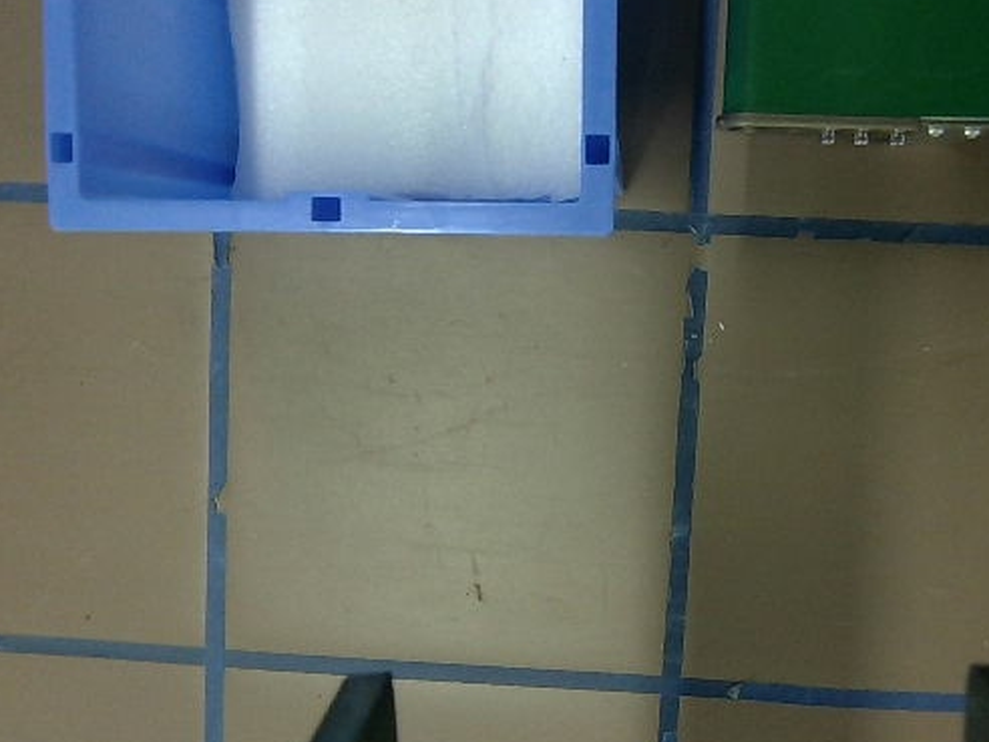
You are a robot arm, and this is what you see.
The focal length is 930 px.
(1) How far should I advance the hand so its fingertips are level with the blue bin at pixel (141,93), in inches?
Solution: It's 8.8 in.
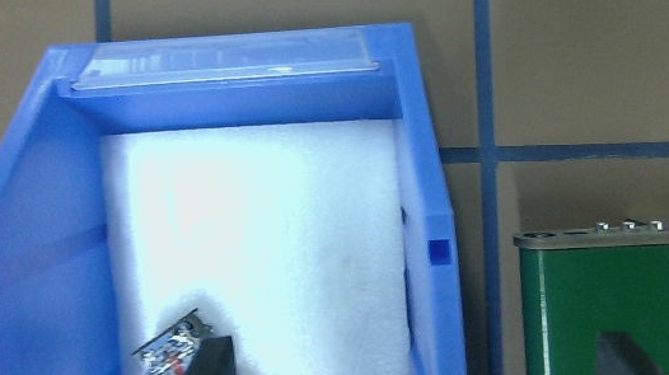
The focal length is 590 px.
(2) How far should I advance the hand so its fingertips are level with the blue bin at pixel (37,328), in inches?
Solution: It's 4.0 in.
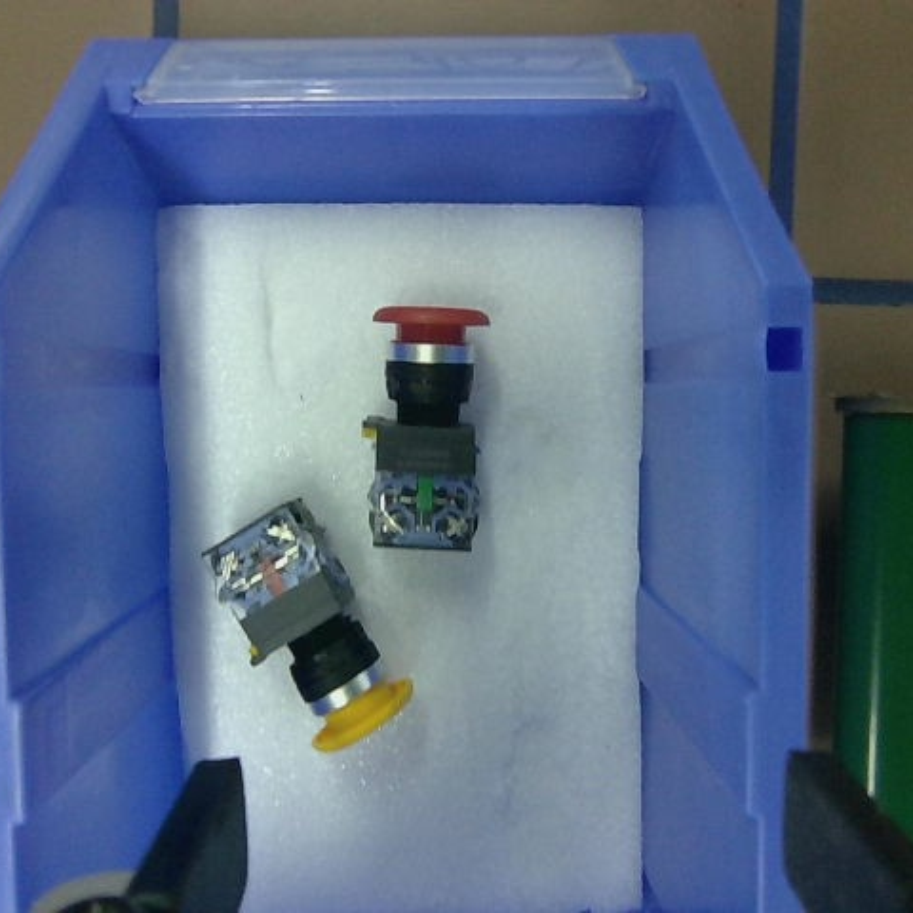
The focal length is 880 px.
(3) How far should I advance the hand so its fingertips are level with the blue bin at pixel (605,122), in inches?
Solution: It's 5.2 in.
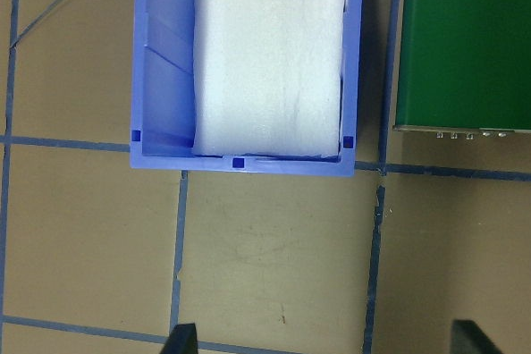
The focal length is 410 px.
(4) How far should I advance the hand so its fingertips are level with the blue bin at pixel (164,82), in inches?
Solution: It's 10.4 in.
